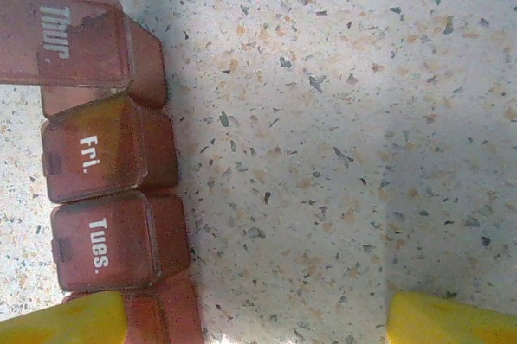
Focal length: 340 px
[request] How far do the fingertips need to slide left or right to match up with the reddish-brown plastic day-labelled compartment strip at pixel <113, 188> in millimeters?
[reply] Roughly 43 mm left.
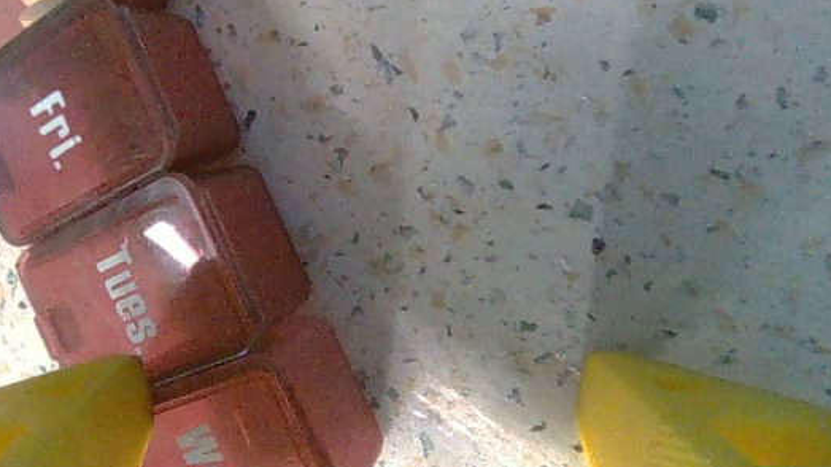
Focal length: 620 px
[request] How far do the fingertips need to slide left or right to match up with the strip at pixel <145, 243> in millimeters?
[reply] Roughly 32 mm left.
